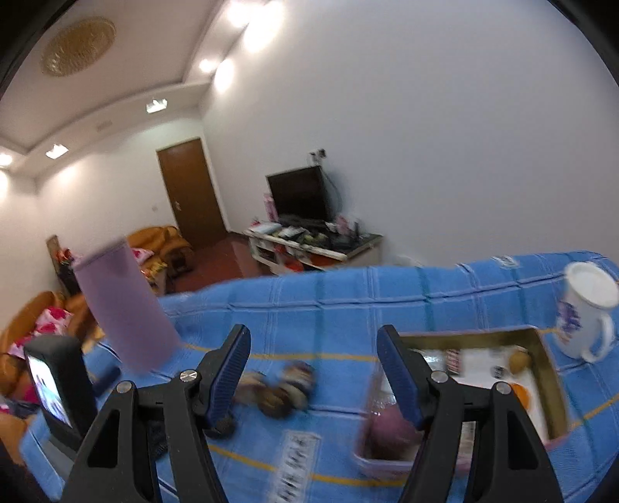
The front-to-back separation from the purple round fruit at (391, 425) back to the surface at (305, 382) is 8.9 centimetres.
Relative to the camera, the surface at (398, 270) sits at a depth of 34.5 centimetres.
The scene depth at the surface at (280, 199) is 214.9 centimetres.
Along the camera's viewing axis, the surface at (202, 386) is 7.0 centimetres out.
Measured from the camera, the surface at (368, 174) is 145.9 centimetres away.
Between the purple round fruit at (391, 425) and the surface at (222, 169), the distance is 408.5 centimetres.
